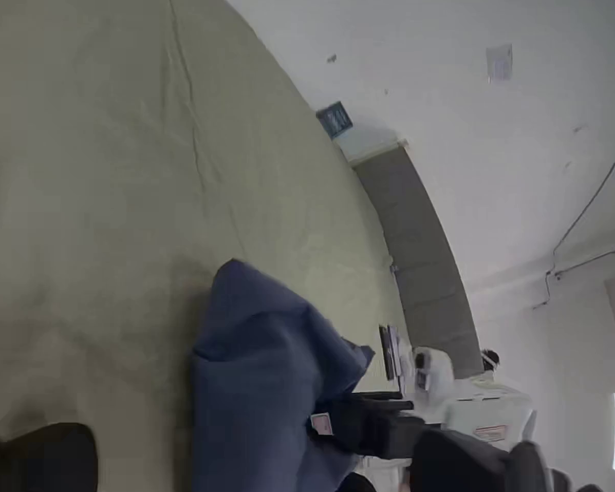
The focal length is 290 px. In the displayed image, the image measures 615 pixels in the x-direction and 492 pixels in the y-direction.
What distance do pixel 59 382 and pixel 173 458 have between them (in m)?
0.072

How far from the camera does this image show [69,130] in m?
0.114

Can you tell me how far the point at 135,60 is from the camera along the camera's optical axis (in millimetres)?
182

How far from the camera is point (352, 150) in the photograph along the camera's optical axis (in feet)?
5.039

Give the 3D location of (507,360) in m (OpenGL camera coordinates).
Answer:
(4.033, -1.997, -4.617)

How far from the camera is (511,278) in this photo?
4.665 metres

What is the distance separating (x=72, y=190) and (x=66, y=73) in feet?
0.291

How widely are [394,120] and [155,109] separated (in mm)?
1433

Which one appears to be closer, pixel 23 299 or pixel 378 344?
pixel 23 299

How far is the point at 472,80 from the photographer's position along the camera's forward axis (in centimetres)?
118.0

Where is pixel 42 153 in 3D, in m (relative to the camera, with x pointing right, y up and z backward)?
(-0.123, 0.052, -0.097)

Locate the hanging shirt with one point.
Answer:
(243,435)

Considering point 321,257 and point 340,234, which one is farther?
point 340,234

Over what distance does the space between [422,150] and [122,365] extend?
1800mm

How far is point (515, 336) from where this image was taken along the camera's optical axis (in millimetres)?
4751

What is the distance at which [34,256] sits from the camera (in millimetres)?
83

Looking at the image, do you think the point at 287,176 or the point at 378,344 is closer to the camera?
the point at 287,176

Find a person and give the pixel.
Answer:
[485, 381]

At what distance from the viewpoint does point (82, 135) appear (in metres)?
0.122
